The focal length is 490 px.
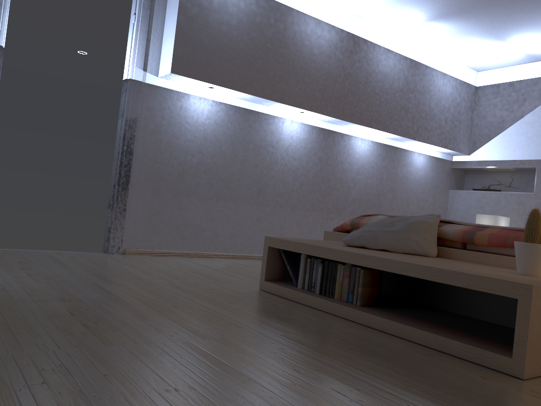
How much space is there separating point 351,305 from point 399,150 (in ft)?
11.5

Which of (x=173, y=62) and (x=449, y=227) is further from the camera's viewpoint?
(x=173, y=62)

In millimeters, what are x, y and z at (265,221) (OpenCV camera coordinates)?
(-48, 170, 4445)

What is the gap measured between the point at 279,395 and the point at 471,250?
69.3 inches

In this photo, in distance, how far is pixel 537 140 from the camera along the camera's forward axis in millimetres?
5256

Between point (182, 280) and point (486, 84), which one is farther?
point (486, 84)

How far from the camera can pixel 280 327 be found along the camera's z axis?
6.31 feet

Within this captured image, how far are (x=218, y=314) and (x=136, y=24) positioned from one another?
2.54 metres

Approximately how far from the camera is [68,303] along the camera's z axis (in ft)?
6.35

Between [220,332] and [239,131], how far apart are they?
2.70m

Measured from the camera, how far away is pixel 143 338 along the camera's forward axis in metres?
1.57

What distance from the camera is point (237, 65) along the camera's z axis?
3.93m

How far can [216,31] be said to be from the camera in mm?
3804

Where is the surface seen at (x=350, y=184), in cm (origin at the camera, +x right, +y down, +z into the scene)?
(82, -19, 505)

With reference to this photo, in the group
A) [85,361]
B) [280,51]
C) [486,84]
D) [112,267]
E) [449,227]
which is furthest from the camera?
[486,84]

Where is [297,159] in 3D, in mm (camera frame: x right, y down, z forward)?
(258, -413, 4630)

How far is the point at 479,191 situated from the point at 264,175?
9.25ft

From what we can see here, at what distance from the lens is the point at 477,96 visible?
5876mm

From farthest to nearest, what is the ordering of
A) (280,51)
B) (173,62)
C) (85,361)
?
(280,51)
(173,62)
(85,361)

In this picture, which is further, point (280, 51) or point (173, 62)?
point (280, 51)

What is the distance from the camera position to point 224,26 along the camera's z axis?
385 cm

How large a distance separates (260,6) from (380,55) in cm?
146

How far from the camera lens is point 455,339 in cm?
182
